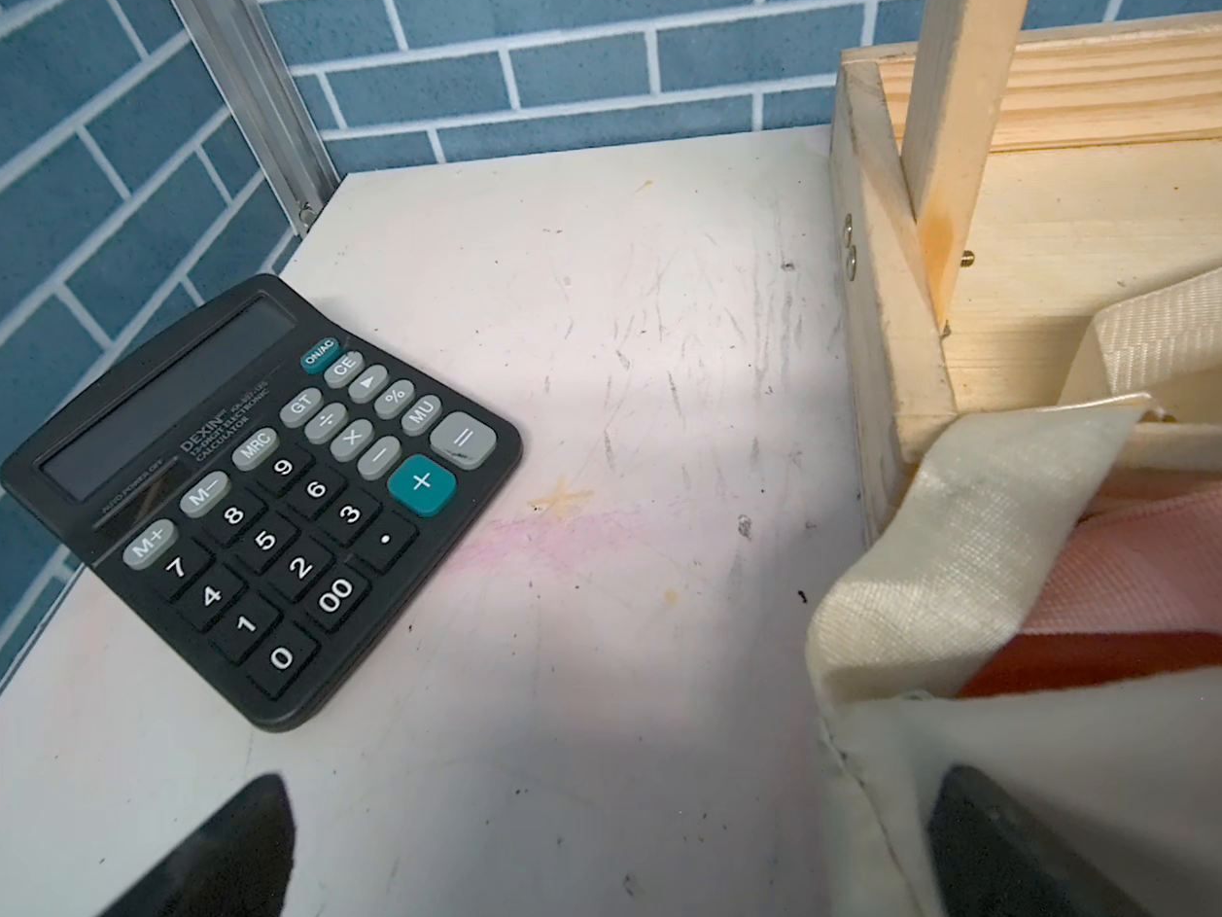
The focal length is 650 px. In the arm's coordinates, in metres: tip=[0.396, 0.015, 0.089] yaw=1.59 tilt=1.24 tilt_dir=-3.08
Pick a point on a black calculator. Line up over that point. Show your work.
Black calculator: at (268, 474)
Where the gripper would land: (654, 891)
Gap right in the image ≈ -0.126 m
Gap up in the image ≈ 0.111 m
Image right, in the arm's axes = (cos(yaw), sin(yaw)) = (cos(1.59), sin(1.59)) = (-0.019, 1.000)
Image up, in the arm's axes = (-sin(yaw), cos(yaw)) = (-1.000, -0.019)
Move = gap right · image right + gap up · image up = -0.126 · (-0.019, 1.000) + 0.111 · (-1.000, -0.019) = (-0.109, -0.128) m
Target = tip + move = (0.396, 0.015) + (-0.109, -0.128) = (0.287, -0.113) m
Distance to move = √((-0.109)² + (-0.128)²) = 0.168 m
Already lined up (within 0.02 m)? 0.168 ≥ 0.02, so no
